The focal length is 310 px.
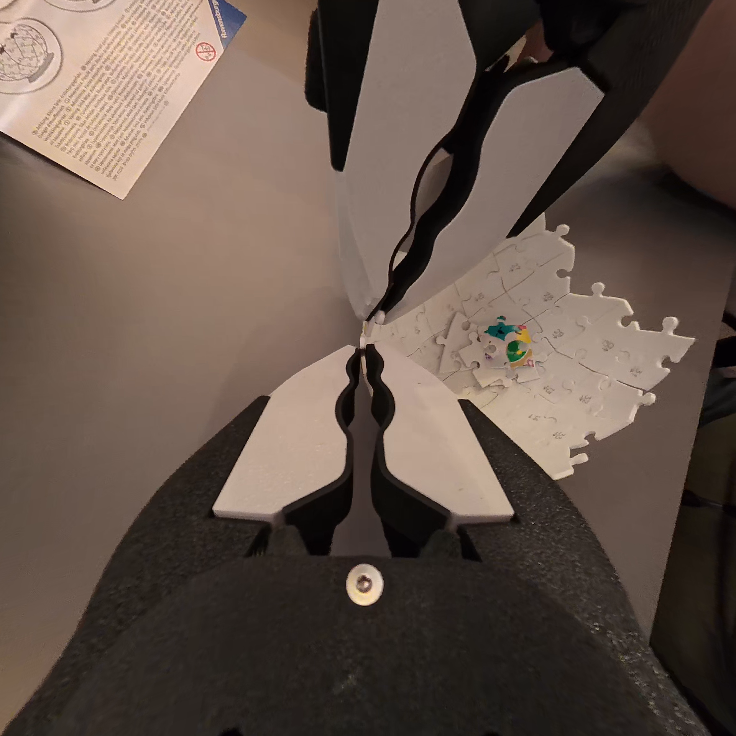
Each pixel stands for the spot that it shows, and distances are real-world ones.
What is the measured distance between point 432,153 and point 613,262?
0.723 ft

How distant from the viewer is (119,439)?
0.18 meters

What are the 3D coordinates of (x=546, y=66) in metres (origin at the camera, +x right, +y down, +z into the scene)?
(0.046, -0.077, 0.079)

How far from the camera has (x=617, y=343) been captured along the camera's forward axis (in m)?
0.15

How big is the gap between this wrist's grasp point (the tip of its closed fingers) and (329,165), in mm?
142

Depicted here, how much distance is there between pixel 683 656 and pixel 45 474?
543 millimetres

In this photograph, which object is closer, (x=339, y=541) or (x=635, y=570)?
(x=339, y=541)

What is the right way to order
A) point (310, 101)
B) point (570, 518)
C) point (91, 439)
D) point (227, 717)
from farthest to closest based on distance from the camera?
1. point (91, 439)
2. point (310, 101)
3. point (570, 518)
4. point (227, 717)

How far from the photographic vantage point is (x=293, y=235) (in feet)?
0.65

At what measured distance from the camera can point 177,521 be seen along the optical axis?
6.1cm

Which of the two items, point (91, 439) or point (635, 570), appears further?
point (635, 570)

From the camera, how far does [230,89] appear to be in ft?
0.65

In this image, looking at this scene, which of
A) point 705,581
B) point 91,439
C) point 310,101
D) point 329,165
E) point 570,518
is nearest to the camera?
point 570,518

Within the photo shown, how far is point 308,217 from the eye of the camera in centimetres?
20.0

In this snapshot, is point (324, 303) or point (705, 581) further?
point (705, 581)

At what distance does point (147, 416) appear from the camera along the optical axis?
0.18 m

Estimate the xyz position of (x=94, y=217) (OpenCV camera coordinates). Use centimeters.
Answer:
(-16.1, -8.9, 18.2)

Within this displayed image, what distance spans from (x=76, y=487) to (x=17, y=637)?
8.0 cm

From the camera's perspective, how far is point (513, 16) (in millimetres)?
82

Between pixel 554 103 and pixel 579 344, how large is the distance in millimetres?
119

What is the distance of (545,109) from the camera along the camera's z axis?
0.269ft

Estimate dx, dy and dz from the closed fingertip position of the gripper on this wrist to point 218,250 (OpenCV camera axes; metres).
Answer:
(-0.091, -0.064, 0.047)

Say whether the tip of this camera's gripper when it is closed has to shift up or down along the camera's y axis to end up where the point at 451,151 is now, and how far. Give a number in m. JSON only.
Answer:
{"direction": "up", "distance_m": 0.065}

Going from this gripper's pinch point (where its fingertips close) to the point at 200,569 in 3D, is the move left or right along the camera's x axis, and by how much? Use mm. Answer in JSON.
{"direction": "left", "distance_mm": 28}

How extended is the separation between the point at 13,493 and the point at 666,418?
41.7 centimetres

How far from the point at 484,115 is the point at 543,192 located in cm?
3.0

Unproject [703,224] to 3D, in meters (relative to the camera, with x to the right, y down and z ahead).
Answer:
(0.265, -0.114, 0.243)
